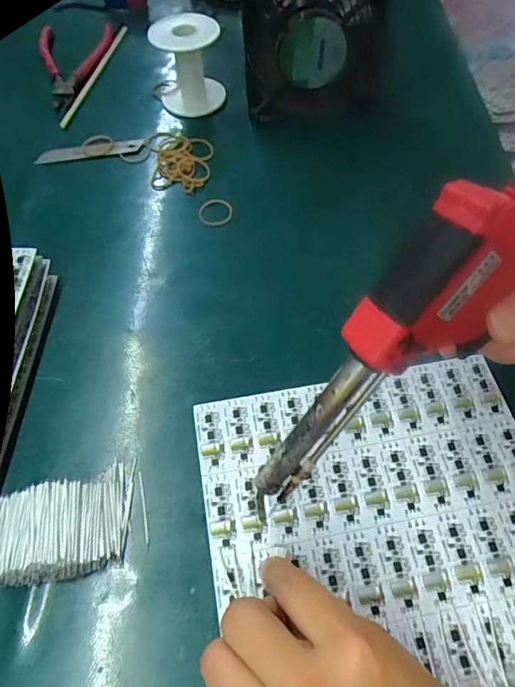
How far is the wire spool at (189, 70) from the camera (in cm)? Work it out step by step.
Edge pixels: (186, 12), (186, 118)
Actual size parallel to the image plane ≈ 10.4 cm
Apparent size = 118 - 12 = 106 px
Focal length ≈ 470 px
Distance = focal length * actual size / apparent size = 470 * 10.4 / 106 = 46.1 cm
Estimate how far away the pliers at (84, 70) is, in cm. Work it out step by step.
Edge pixels: (110, 23), (57, 113)
Actual size parallel to the image plane ≈ 11.4 cm
Apparent size = sqrt((110 - 57)^2 + (113 - 23)^2) = 104 px
Distance = focal length * actual size / apparent size = 470 * 11.4 / 104 = 51.5 cm
